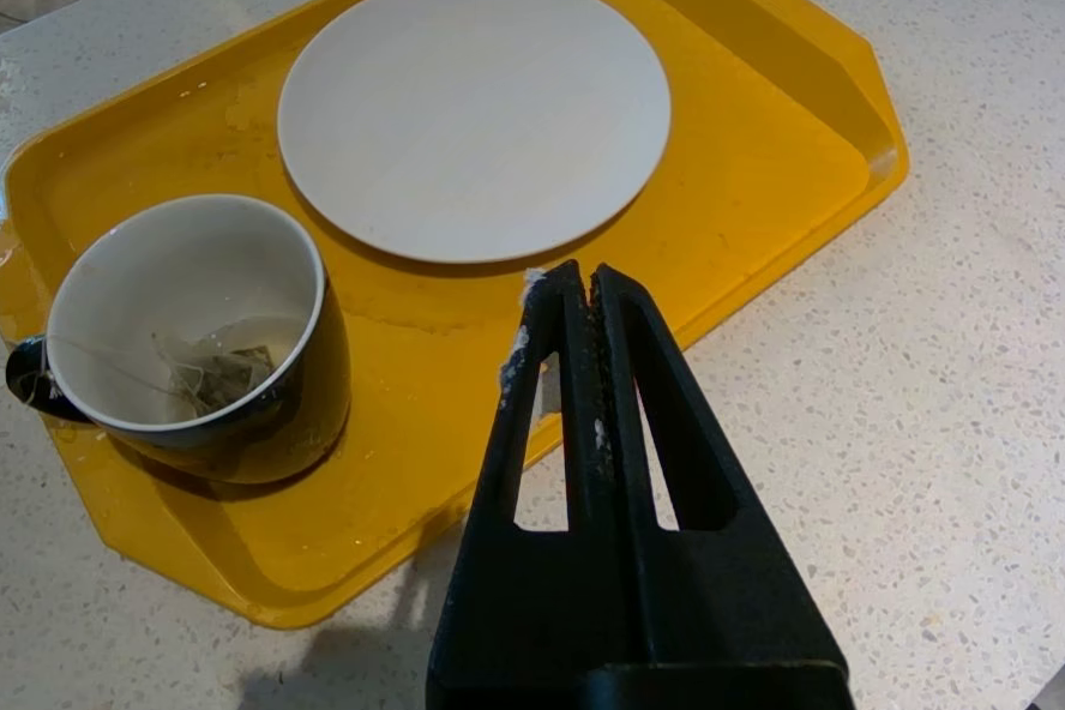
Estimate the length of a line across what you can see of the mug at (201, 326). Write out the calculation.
Actual span ≈ 10.4 cm
Endpoints: (69, 270), (348, 390)
Apparent span = √((348 - 69)² + (390 - 270)²) = 304 px
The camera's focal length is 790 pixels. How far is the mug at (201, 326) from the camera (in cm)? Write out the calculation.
Distance = focal length · actual span / apparent span = 790 · 10.4 / 304 = 27.0 cm
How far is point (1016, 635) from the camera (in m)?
0.29
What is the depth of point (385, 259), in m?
0.38
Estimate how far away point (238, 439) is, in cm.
25.4
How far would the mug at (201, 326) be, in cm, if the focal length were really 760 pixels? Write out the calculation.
Distance = focal length · actual span / apparent span = 760 · 10.4 / 304 = 26.0 cm
